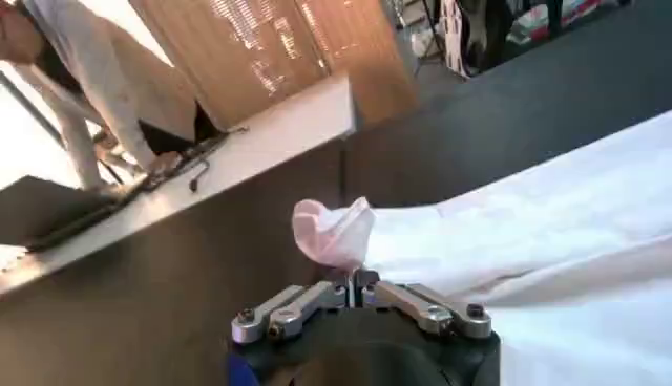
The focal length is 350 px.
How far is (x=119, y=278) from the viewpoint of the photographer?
1.869ft

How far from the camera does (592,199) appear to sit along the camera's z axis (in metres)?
0.244

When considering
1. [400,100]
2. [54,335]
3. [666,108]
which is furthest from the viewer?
[400,100]

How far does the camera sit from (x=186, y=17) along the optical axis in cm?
124.2

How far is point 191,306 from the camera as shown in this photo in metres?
0.387

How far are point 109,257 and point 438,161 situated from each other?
2.158ft

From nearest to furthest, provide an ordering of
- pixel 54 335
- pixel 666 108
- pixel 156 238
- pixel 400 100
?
pixel 666 108, pixel 54 335, pixel 156 238, pixel 400 100

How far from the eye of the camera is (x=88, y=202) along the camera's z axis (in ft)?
3.129

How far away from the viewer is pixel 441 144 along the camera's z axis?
0.416 meters

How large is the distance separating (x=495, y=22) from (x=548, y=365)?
1517mm

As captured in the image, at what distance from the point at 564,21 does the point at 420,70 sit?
2.210 m

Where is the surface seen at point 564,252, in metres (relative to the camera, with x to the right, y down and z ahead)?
(0.147, 0.038, 0.220)

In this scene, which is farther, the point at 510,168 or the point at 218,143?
the point at 218,143

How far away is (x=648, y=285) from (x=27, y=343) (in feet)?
2.432

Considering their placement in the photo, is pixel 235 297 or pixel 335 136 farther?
pixel 335 136

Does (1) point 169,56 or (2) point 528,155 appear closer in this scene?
(2) point 528,155

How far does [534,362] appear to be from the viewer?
178 millimetres

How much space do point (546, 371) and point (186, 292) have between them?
1.249ft

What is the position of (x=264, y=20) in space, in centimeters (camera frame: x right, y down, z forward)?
(-25.0, -62.4, 124.2)

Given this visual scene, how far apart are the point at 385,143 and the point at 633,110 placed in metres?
0.268

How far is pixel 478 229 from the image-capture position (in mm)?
265

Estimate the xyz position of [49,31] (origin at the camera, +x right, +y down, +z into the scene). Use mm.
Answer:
(-882, -503, 1071)

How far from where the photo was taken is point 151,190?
40.03 inches
